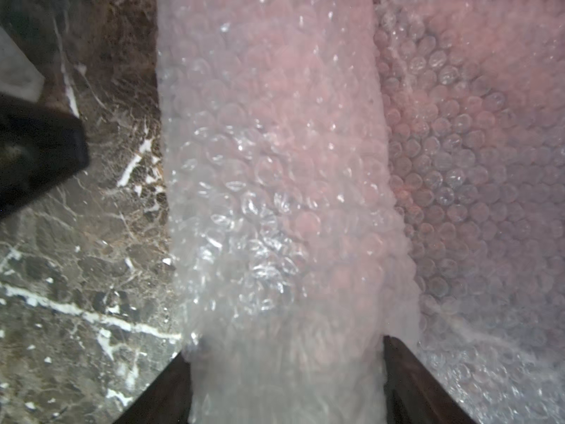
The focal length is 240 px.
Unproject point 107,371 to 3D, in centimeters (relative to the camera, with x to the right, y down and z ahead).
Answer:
(-12.1, 10.3, 16.6)

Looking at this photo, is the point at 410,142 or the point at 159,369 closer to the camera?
the point at 410,142

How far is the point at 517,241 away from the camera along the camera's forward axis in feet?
0.427

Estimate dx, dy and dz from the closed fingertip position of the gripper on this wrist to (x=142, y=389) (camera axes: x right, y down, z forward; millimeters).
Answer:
(-98, 60, 67)

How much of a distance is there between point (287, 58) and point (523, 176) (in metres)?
0.148

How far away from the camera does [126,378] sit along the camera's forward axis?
16.3 cm

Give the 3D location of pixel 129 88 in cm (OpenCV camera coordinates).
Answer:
(-11.3, -8.5, 18.0)

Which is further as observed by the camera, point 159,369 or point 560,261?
point 159,369

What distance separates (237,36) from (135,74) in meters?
0.144

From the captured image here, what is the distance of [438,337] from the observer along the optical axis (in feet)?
0.441

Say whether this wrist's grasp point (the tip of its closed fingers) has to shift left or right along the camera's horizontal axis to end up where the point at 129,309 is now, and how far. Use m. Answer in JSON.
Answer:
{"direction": "left", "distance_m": 0.110}

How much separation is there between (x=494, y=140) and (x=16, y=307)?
340 mm

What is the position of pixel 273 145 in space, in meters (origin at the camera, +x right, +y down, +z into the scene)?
(-0.003, -0.020, 0.078)

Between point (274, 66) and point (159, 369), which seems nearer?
point (274, 66)

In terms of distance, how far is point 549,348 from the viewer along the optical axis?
12.5cm

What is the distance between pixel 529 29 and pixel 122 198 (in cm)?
27.7

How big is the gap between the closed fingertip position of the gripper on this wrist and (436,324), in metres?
0.097

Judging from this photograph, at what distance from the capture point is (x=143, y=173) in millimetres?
173

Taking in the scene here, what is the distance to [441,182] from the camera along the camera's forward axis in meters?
0.137

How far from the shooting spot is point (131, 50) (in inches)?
7.19

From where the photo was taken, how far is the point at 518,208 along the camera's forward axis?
5.15 inches

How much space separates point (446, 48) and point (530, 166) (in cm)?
8.0

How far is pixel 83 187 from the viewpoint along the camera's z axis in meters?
0.179

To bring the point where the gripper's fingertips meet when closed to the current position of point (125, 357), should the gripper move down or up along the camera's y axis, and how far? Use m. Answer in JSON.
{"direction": "down", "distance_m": 0.041}

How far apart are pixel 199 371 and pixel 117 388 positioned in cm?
12.9
